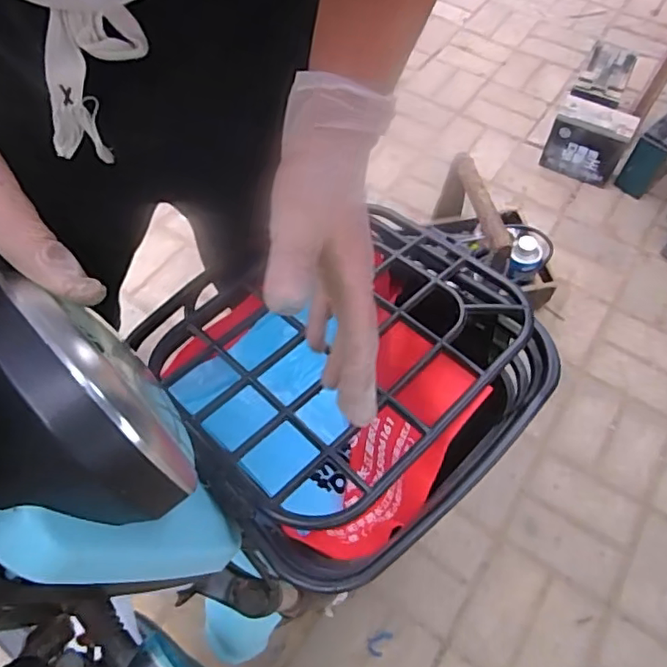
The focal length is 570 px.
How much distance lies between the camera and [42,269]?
0.884 feet

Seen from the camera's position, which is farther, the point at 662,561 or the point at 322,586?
the point at 662,561

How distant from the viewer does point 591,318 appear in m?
1.192

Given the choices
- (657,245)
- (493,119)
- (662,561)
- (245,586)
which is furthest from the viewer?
(493,119)

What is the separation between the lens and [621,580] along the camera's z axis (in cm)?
95.4

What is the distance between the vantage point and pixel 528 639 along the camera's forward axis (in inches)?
35.40

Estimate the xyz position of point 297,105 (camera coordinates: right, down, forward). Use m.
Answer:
(-0.021, -0.132, 0.326)

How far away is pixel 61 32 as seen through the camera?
1.293ft

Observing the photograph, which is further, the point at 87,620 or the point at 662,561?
the point at 662,561

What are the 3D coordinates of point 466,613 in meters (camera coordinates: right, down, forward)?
(0.214, 0.451, 0.910)

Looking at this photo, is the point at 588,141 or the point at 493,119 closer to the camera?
the point at 588,141

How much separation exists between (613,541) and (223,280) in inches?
32.64

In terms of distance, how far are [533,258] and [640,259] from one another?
38.0cm

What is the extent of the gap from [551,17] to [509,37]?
264mm

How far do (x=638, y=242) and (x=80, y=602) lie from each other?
136.1 centimetres

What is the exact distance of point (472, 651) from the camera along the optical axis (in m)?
0.885

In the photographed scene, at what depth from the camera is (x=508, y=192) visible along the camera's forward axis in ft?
4.598

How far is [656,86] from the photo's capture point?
1.414 m

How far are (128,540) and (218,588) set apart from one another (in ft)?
0.859

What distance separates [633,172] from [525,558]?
93.8 cm

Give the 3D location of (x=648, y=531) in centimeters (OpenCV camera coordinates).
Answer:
(55.2, 34.6, 99.2)

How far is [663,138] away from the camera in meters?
1.297

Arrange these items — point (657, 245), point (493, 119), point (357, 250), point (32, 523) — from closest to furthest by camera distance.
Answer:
1. point (32, 523)
2. point (357, 250)
3. point (657, 245)
4. point (493, 119)
